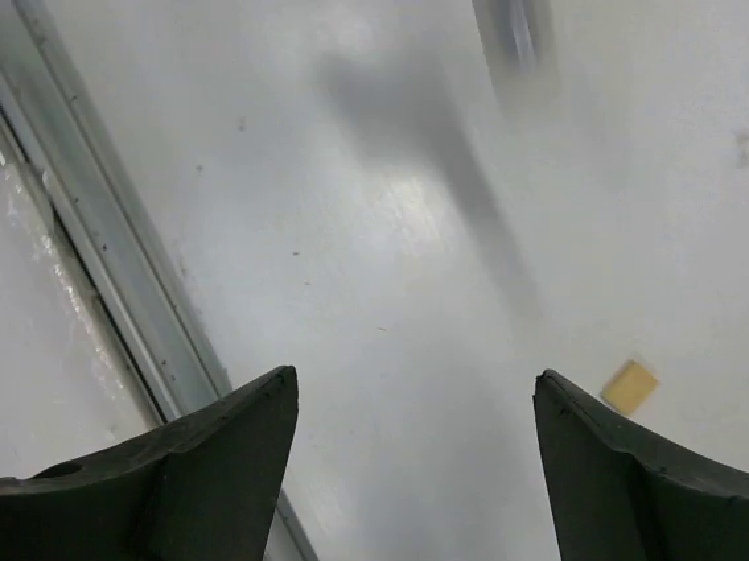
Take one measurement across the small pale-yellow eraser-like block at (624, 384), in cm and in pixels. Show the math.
Physical size: about 2.5 cm
Edge pixels: (614, 375), (643, 400)
Apparent size = sqrt((643 - 614)^2 + (400 - 375)^2) = 38 px
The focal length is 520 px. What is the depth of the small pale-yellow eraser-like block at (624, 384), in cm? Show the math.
Distance from the camera = focal length * physical size / apparent size = 520 * 2.5 / 38 = 34.2 cm
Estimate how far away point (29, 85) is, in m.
0.337
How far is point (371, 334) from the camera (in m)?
0.351
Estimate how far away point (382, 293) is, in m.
0.350
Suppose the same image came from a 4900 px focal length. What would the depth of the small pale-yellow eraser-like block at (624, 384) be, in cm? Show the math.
Distance from the camera = focal length * physical size / apparent size = 4900 * 2.5 / 38 = 322.4 cm
